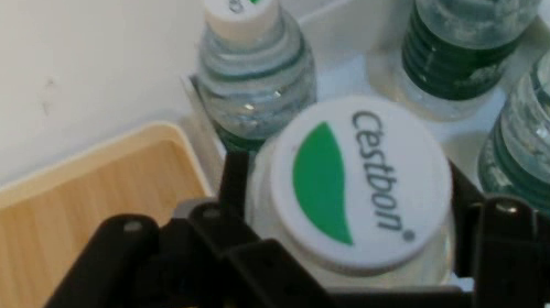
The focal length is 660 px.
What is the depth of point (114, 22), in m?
0.512
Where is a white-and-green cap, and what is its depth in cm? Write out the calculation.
Pixel: (341, 183)
Opposite edges: (295, 118), (423, 247)
Apparent span = sqrt((423 - 295)**2 + (247 - 118)**2) = 182 px
True span ~ 4.0 cm
Depth = focal length * true span / apparent span = 660 * 4.0 / 182 = 14.5 cm
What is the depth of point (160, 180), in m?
0.440
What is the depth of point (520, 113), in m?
0.305
